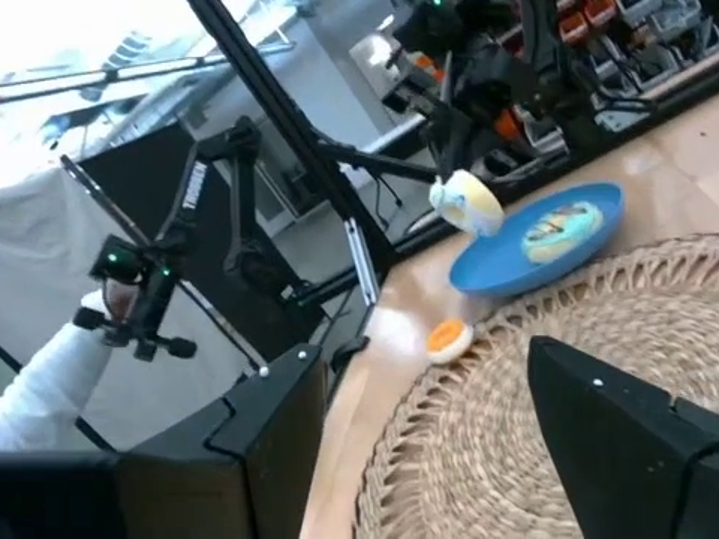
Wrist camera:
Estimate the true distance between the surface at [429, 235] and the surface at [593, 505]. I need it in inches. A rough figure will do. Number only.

28

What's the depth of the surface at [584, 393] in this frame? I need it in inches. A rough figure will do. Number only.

3

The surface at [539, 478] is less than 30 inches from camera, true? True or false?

true

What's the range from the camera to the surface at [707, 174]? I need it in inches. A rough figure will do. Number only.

18

